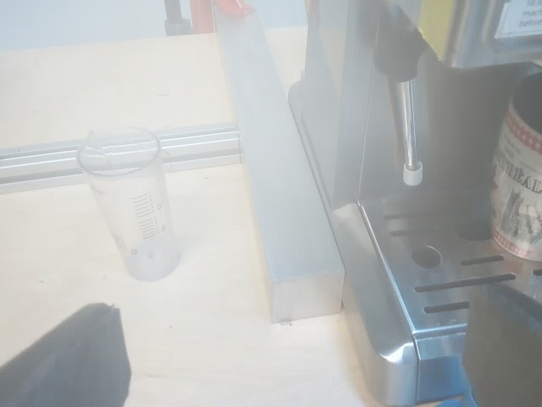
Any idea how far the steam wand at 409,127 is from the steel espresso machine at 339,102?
Between the steam wand at 409,127 and the steel espresso machine at 339,102, the distance is 1.9in.

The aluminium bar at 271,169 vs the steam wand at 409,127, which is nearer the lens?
Comparing how far the aluminium bar at 271,169 and the steam wand at 409,127 are from the camera, the nearer is the steam wand.

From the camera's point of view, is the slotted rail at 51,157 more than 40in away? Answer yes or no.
no

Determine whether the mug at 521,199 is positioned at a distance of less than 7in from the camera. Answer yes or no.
no

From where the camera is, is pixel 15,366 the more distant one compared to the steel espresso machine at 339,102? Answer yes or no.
no

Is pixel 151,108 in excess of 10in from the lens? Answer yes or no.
yes

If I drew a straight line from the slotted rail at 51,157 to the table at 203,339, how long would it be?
The distance of the slotted rail at 51,157 from the table at 203,339 is about 9.4in.

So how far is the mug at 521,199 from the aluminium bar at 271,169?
Measured in 3D, the distance from the mug at 521,199 to the aluminium bar at 271,169 is 7.1in.

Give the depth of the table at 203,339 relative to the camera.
From the lens, the table at 203,339 is about 13.9in away.

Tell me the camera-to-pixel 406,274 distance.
The z-distance from the camera to pixel 406,274 is 12.8in.

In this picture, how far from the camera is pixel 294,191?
The depth of pixel 294,191 is 15.1in.

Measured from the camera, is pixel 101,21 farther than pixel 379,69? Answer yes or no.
yes

